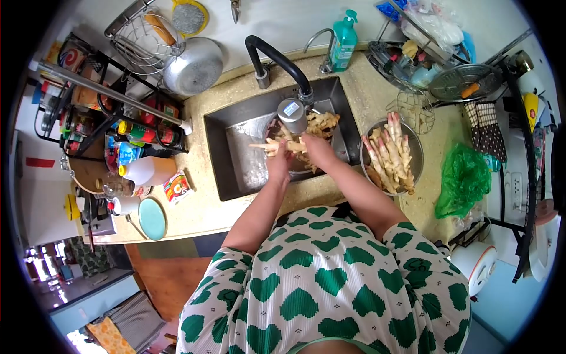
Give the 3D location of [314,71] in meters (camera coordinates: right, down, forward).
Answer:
(0.104, -0.381, 0.641)

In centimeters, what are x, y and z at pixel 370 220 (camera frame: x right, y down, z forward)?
(18.2, 11.5, 36.4)

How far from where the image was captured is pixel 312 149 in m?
0.52

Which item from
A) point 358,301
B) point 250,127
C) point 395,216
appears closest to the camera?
point 358,301

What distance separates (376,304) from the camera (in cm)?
15.4

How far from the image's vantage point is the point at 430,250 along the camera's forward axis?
20.7 centimetres

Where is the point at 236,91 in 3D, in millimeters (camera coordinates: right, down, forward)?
(-202, -302, 645)

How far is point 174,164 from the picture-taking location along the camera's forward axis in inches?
25.30

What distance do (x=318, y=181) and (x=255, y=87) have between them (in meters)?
0.42

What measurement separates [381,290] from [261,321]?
0.15 metres

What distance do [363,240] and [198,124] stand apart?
2.236 feet

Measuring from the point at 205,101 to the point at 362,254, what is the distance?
74.4 cm

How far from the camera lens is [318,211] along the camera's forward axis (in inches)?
18.43

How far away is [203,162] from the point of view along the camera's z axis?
640mm

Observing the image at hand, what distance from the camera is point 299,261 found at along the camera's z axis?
243mm

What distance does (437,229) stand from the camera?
1.861ft

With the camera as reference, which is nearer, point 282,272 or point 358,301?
point 358,301

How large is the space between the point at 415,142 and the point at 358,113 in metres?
0.32

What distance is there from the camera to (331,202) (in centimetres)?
61.6

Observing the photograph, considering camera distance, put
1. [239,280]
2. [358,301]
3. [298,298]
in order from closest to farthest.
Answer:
[358,301], [298,298], [239,280]

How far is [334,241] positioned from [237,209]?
1.425 feet

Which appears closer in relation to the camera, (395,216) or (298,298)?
(298,298)
